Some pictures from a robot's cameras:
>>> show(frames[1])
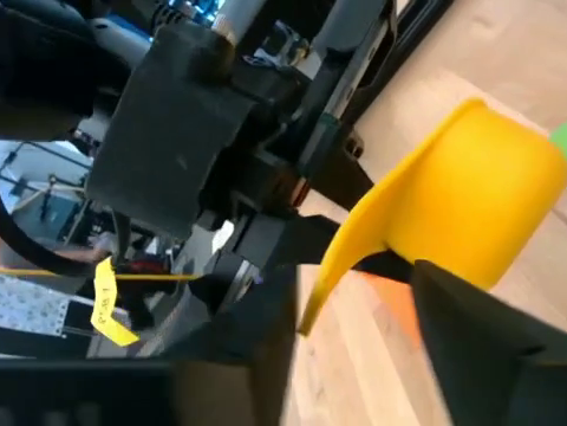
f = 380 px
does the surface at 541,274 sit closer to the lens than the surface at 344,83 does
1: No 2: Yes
1
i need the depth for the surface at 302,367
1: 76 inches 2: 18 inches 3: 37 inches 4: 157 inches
2
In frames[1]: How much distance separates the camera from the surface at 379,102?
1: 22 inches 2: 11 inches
1
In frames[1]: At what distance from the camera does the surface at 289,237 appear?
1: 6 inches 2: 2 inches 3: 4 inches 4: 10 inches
1
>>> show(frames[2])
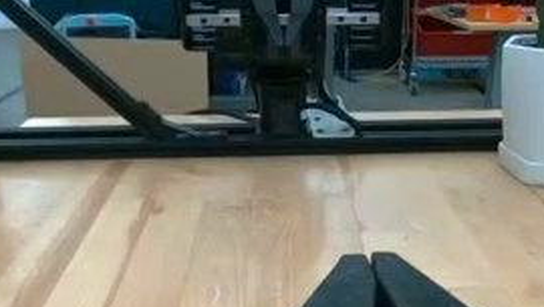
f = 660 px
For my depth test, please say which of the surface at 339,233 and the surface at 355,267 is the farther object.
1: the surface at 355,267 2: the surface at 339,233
2
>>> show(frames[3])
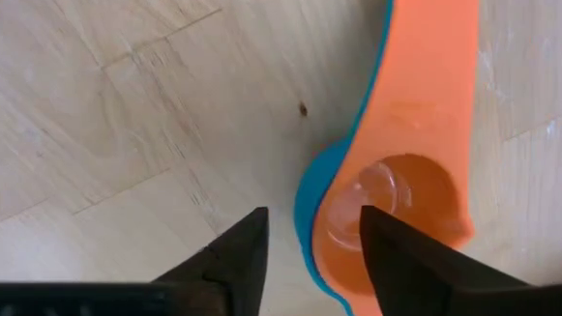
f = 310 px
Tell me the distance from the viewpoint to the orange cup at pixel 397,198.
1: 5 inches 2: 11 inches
1
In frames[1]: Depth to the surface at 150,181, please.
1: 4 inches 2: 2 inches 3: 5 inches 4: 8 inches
3
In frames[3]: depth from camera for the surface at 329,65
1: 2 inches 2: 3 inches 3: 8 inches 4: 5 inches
4
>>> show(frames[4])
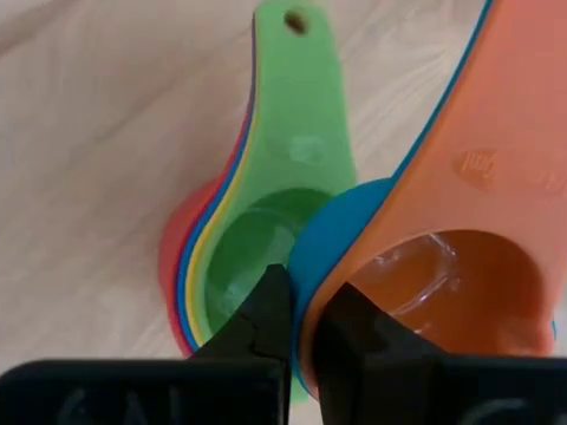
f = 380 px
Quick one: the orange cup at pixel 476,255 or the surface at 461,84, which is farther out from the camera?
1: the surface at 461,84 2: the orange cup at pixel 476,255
2
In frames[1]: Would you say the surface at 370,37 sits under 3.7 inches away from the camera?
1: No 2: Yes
1
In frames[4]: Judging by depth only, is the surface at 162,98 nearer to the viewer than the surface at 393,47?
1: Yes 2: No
1
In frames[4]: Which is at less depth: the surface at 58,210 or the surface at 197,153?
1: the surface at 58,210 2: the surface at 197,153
1
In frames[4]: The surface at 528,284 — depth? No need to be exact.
4 inches.
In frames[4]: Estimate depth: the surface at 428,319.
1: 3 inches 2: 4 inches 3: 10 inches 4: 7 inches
2
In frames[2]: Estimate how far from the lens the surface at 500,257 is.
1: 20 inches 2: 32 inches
1
